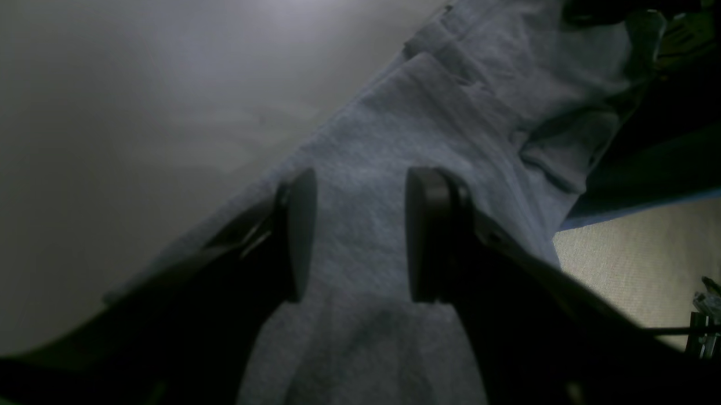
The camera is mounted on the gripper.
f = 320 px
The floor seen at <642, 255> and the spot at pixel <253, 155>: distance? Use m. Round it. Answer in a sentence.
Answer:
The distance from the floor seen at <642, 255> to the spot at pixel <253, 155> is 1.60 m.
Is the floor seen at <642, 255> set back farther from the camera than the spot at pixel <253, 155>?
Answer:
Yes.
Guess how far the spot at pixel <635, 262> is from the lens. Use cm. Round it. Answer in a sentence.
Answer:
The distance from the camera to the spot at pixel <635, 262> is 121 cm.
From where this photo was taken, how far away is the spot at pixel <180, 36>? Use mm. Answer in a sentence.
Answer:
The spot at pixel <180, 36> has a depth from the camera of 192 mm.
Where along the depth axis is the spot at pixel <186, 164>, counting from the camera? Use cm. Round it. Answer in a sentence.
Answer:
From where the picture was taken, the spot at pixel <186, 164> is about 18 cm away.
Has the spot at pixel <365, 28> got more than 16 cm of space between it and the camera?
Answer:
Yes.
